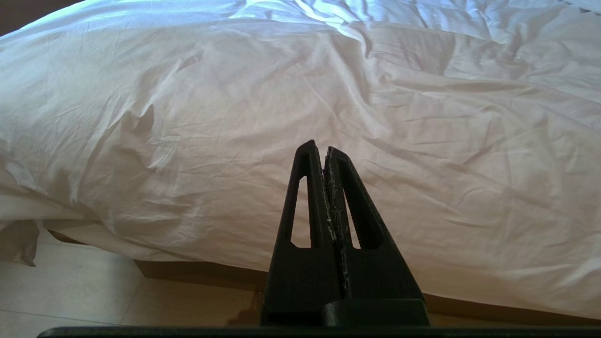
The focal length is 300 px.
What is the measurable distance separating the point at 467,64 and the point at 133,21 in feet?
2.00

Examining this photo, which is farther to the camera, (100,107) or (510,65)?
(510,65)

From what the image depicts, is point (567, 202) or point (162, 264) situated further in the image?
point (162, 264)

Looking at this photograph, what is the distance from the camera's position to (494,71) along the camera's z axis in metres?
0.51

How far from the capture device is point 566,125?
0.40 m

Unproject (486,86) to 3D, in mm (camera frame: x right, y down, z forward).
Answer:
(269, -125, 442)

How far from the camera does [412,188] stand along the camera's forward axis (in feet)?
1.25

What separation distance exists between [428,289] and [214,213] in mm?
318

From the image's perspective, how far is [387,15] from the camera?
732 millimetres

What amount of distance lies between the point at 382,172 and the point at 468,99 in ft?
0.57

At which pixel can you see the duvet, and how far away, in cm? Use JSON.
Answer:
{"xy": [235, 117], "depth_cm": 39.9}

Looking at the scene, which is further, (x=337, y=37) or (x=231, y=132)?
(x=337, y=37)

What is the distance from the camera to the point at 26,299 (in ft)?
2.67

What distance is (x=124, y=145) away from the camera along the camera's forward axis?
417 millimetres

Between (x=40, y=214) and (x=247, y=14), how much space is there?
1.840ft

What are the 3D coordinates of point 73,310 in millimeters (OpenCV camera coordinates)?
(-588, 355, 793)

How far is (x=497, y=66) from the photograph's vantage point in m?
0.53

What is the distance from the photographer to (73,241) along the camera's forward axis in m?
0.60
